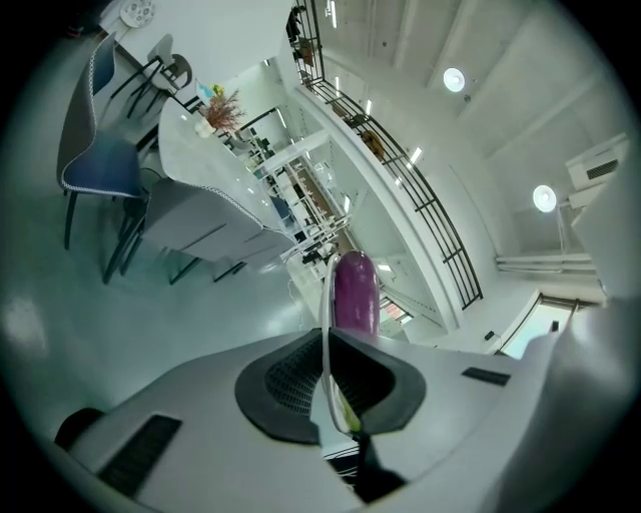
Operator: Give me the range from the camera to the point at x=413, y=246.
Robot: Roughly 279.7 centimeters.
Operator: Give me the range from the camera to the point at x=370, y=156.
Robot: Roughly 288.8 centimeters.
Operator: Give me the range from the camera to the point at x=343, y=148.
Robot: Roughly 305.3 centimeters.
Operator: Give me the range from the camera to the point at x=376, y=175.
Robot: Roughly 294.3 centimeters.
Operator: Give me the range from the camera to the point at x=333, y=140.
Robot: Roughly 321.2 centimeters.
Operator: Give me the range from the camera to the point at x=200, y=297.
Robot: Roughly 97.2 centimeters.
